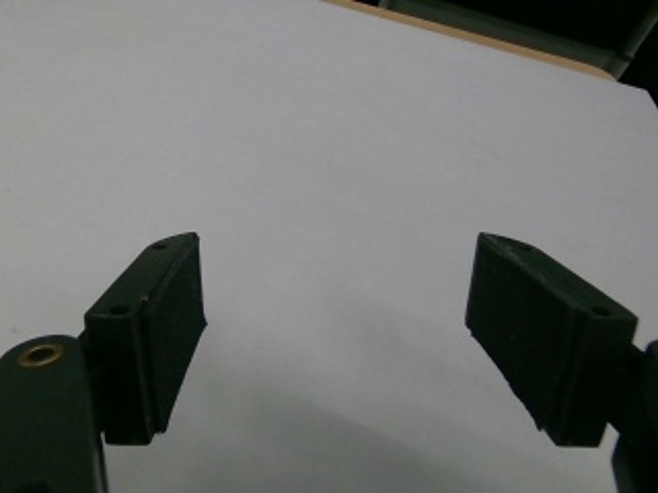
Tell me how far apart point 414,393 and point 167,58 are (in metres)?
0.220

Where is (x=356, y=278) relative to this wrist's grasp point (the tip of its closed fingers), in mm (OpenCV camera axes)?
(9, 5, 45)

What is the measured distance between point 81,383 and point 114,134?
161mm

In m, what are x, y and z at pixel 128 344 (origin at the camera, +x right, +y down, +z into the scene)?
(-0.029, 0.014, 0.063)

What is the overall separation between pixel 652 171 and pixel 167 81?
0.268 meters

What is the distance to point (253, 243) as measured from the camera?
15.9cm

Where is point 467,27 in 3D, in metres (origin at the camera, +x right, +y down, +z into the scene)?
(0.452, -0.720, 1.495)

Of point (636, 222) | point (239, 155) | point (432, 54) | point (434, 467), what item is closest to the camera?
point (434, 467)

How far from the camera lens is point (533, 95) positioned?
0.987 ft

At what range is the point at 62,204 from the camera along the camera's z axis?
0.154 meters

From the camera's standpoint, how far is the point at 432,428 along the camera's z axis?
0.125m

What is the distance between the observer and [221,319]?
0.443 feet

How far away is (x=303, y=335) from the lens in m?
0.137

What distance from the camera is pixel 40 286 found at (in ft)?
0.423

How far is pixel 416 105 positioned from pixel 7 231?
21.0cm

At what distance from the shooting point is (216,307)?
137 millimetres

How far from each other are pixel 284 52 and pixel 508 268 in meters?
0.237

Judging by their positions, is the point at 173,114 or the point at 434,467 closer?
the point at 434,467

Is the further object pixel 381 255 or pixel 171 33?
pixel 171 33

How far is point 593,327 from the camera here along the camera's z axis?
0.227 feet

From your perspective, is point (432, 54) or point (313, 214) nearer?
point (313, 214)

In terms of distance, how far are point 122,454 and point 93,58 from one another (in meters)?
0.212

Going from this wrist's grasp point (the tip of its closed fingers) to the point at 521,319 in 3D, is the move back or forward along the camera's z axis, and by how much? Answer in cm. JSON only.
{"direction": "back", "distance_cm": 2.8}

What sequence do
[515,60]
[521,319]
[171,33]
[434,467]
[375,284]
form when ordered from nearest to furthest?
[521,319], [434,467], [375,284], [171,33], [515,60]

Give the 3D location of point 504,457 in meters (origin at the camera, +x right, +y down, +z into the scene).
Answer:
(0.047, 0.057, 0.123)

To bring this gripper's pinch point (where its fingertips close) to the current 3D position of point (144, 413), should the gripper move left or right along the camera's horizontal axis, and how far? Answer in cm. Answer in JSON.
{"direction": "left", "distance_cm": 2.9}

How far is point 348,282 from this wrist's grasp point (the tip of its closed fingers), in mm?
44
